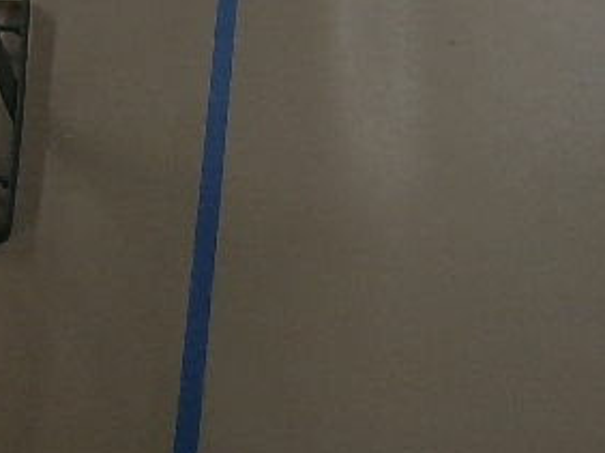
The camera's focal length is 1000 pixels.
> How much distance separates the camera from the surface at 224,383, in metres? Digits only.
0.442
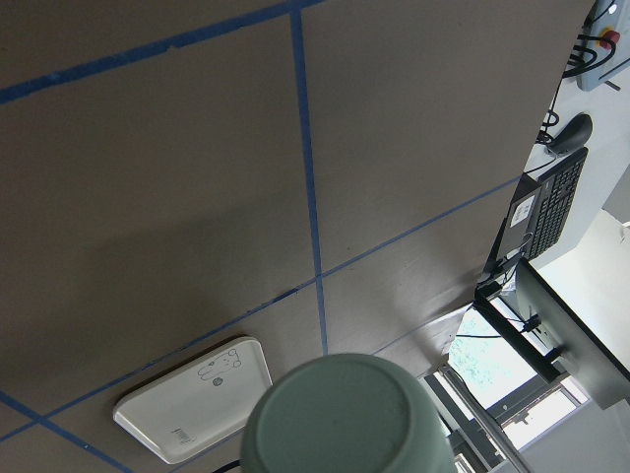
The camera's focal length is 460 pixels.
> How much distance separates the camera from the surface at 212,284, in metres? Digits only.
0.553
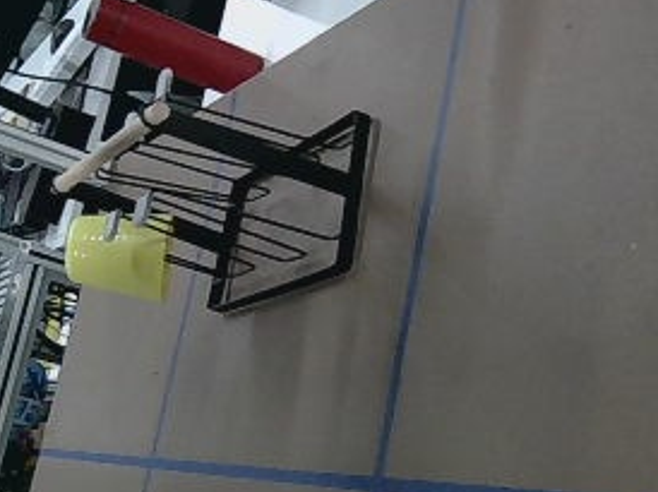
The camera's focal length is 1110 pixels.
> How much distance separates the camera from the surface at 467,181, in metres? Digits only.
0.733
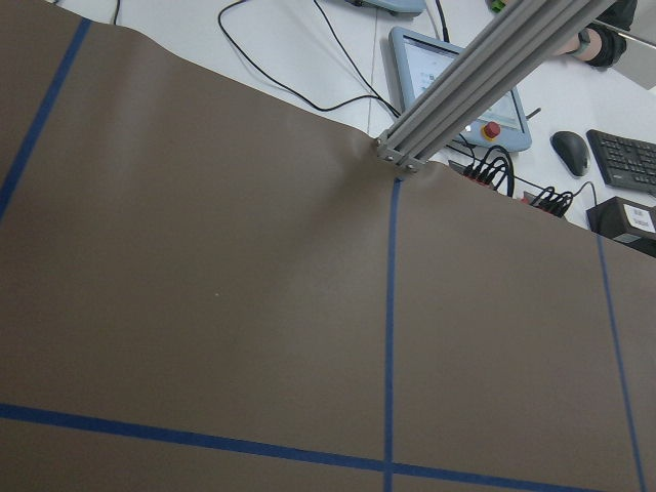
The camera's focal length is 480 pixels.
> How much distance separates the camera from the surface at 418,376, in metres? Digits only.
0.536
